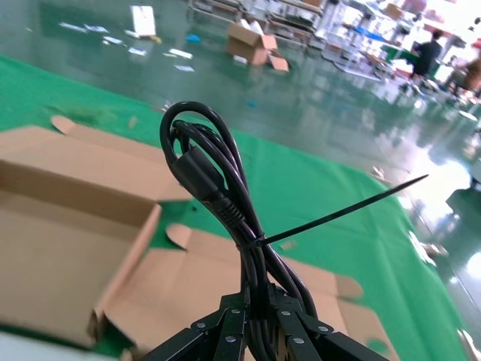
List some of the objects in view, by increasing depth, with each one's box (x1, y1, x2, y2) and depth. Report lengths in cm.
open brown cardboard box: [105, 225, 399, 361]; 34.1 cm
open brown cardboard box: [0, 117, 190, 346]; 43.2 cm
open brown cardboard box: [226, 23, 277, 65]; 389.9 cm
blue plastic scrap: [186, 34, 201, 43]; 443.8 cm

